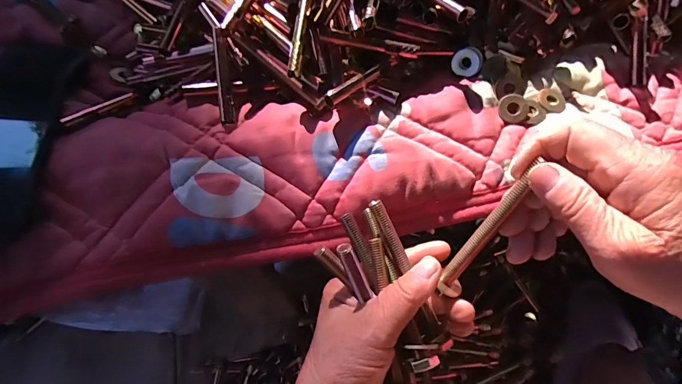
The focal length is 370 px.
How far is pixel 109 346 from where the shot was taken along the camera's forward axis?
649 millimetres

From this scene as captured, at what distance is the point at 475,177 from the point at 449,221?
0.041 metres

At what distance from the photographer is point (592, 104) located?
1.062ft

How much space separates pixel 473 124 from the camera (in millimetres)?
311

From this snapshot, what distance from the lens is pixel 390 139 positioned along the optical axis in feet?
0.996

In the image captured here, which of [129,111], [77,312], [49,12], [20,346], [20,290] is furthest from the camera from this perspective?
[20,346]

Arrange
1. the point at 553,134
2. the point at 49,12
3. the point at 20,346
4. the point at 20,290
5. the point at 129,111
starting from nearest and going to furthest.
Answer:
the point at 553,134 → the point at 20,290 → the point at 129,111 → the point at 49,12 → the point at 20,346

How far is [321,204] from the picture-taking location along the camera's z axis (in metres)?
0.295

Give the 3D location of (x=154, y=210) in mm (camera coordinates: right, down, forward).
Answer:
(-136, 13, 273)

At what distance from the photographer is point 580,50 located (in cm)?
34.7

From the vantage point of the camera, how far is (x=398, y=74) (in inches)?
13.30

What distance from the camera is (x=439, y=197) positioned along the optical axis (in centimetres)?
30.0

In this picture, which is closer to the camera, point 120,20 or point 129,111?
point 129,111

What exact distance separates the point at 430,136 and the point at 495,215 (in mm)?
108

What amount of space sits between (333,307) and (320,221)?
7.8cm

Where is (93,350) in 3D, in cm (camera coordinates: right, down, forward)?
(-43.0, 27.5, 64.8)

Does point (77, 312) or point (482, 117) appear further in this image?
point (77, 312)

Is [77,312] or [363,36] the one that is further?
[77,312]

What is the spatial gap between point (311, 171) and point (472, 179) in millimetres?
130

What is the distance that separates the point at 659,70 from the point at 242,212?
15.07 inches

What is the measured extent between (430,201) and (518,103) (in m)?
0.116

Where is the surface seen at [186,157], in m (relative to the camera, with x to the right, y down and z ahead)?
(-0.121, -0.027, 0.292)

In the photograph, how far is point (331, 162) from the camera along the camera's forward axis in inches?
11.87
